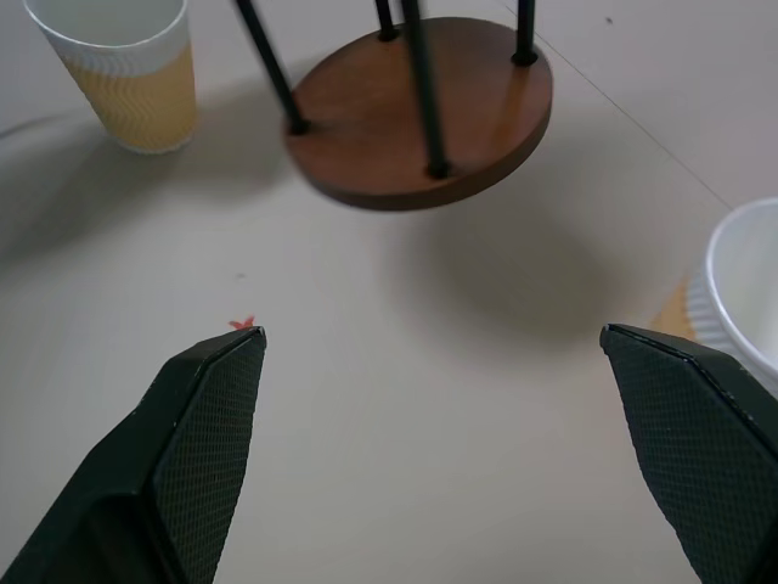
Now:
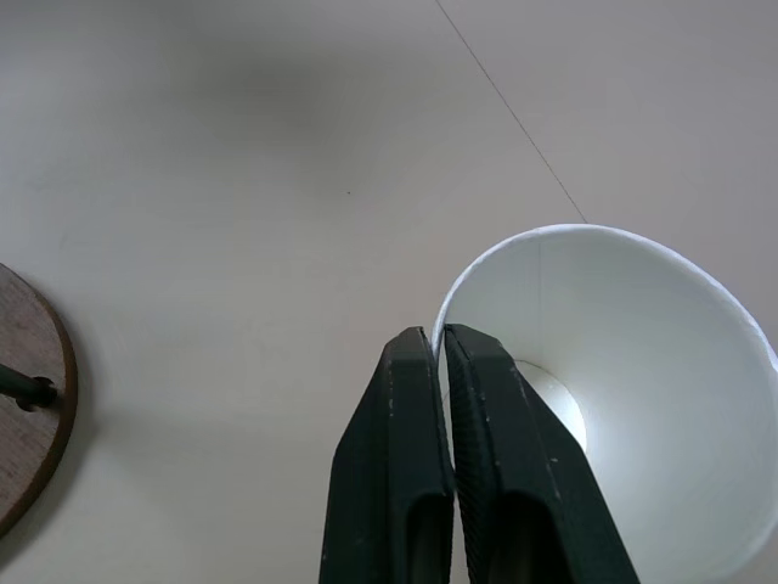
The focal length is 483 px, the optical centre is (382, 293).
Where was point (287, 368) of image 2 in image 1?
[529, 360]
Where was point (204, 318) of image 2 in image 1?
[463, 327]
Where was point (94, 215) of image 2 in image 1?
[376, 264]
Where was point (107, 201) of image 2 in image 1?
[383, 253]
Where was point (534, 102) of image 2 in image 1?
[694, 133]
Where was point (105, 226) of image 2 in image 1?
[385, 271]
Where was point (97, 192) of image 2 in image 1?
[376, 248]
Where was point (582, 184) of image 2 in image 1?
[755, 194]
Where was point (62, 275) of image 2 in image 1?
[364, 305]
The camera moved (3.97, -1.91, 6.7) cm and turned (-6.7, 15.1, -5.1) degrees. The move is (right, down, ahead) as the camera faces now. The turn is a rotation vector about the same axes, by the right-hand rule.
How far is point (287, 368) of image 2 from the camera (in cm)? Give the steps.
Match in image 1: (529, 360)
Lens distortion: small
Corrected for the turn = (529, 360) rotated by (6.7, -15.1, 5.1) degrees = (393, 308)
Disparity in x = 393 - 287 = 106 px
Pixels from centre = 393 - 382 = 11 px
Depth = (focal length * move right - pixels from centre * move ahead) / disparity = (483 * 3.97 - 11 * 6.7) / 106 = (1917.51 - 73.7) / 106 = 1843.81 / 106 = 17.4 cm
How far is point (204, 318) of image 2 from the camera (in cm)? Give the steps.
Match in image 1: (463, 327)
Lens distortion: small
Corrected for the turn = (463, 327) rotated by (6.7, -15.1, 5.1) degrees = (334, 271)
Disparity in x = 334 - 204 = 130 px
Pixels from centre = 334 - 382 = -48 px
Depth = (focal length * move right - pixels from centre * move ahead) / disparity = (483 * 3.97 - (-48) * 6.7) / 130 = (1917.51 - (-321.6)) / 130 = 2239.11 / 130 = 17.2 cm
